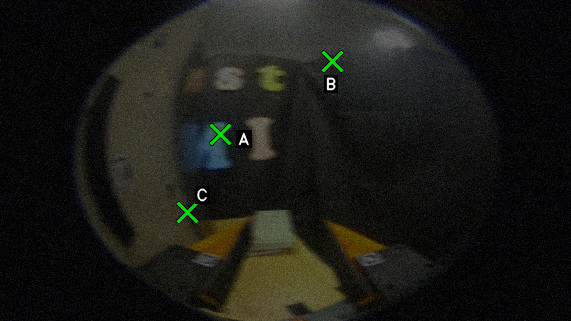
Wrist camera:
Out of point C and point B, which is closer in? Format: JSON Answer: {"result": "point C"}
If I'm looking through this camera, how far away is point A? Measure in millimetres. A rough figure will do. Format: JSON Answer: {"result_mm": 760}
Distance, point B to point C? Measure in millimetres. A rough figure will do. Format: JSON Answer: {"result_mm": 1221}
